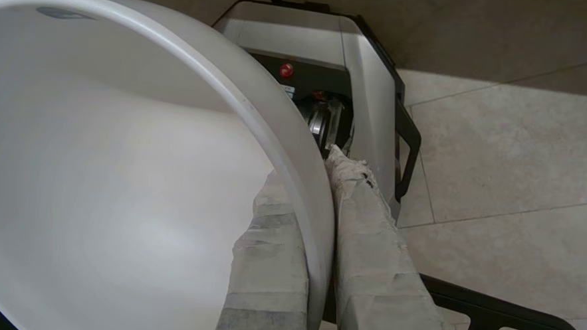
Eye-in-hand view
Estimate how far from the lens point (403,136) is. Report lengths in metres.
About 0.888 metres from the camera.
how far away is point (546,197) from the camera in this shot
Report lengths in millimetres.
Its depth is about 1038 millimetres.
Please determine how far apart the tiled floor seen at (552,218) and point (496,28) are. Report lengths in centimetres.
Estimated: 47.8 centimetres.
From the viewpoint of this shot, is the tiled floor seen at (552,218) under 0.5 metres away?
no
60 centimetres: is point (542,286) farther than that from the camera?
yes
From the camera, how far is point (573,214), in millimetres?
It's 1033 millimetres away.
